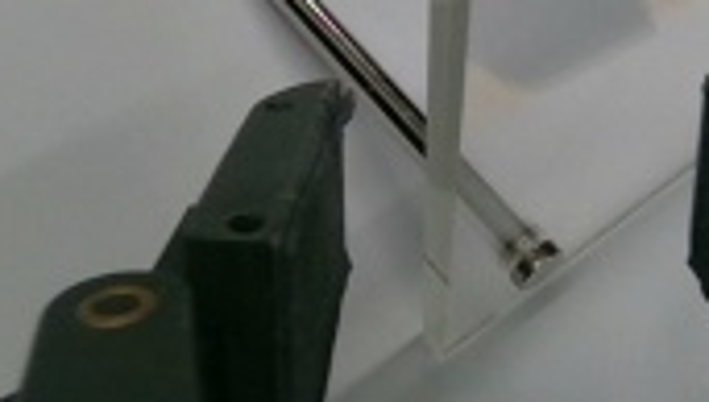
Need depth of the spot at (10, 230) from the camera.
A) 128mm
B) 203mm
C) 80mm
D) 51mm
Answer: A
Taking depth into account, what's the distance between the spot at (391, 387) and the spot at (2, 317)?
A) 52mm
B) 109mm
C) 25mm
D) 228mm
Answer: A
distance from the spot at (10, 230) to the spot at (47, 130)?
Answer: 15mm
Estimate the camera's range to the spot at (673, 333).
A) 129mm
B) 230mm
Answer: A
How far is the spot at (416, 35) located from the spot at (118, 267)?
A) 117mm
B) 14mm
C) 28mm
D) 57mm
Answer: D
